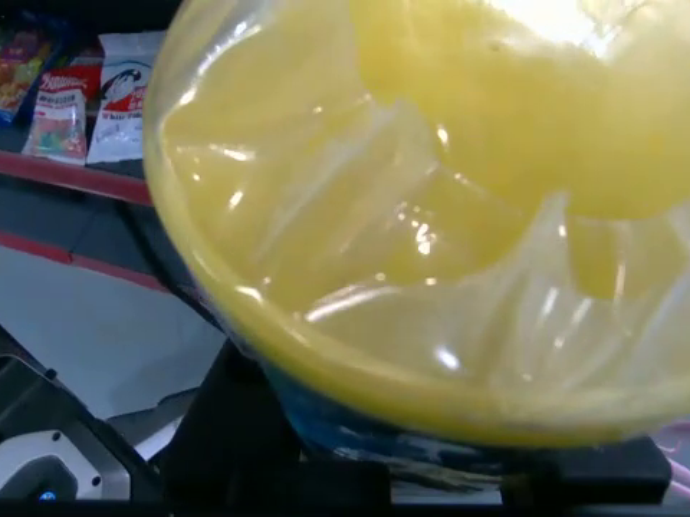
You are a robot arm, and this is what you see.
Relative to the camera, the point at column 99, row 92 sits at a depth of 755 millimetres.
The point at column 101, row 184 appears at a camera distance of 748 millimetres.
Relative to the camera, the point at column 85, row 244 sits at a depth of 1190 millimetres.
In the depth comparison of the point at column 76, row 65 and the point at column 40, row 282, the closer one is the point at column 76, row 65.
